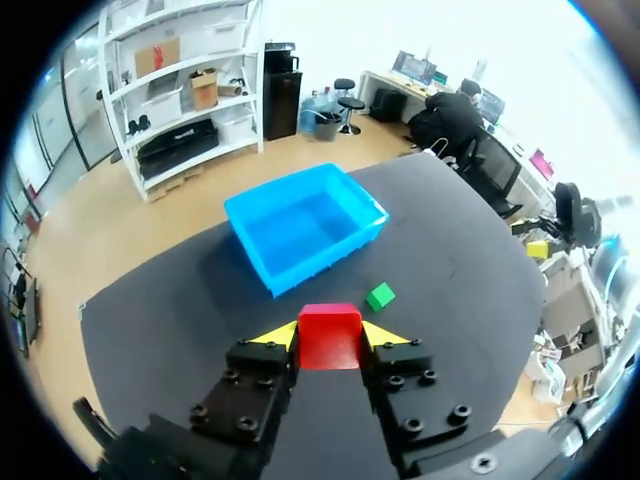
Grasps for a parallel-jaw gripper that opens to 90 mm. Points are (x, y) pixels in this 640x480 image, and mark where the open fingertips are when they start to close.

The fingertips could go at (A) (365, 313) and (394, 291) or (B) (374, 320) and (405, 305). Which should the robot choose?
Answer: A

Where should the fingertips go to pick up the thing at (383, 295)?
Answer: [[357, 305], [397, 295]]

